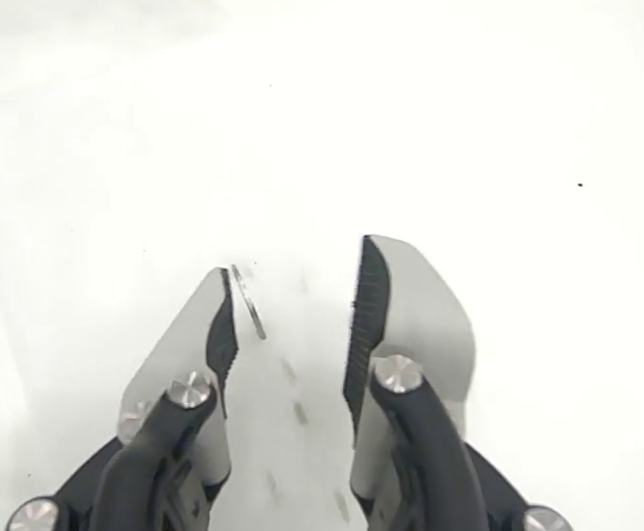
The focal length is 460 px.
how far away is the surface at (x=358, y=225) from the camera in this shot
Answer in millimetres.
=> about 177 millimetres
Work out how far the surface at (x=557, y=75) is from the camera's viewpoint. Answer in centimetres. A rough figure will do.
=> about 22 centimetres
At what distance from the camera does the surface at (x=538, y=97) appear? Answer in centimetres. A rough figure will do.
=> about 21 centimetres
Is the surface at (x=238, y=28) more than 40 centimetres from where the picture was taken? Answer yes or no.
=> no
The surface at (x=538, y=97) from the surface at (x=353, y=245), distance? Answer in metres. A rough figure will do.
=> about 0.11 metres
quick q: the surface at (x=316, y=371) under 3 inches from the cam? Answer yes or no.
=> no
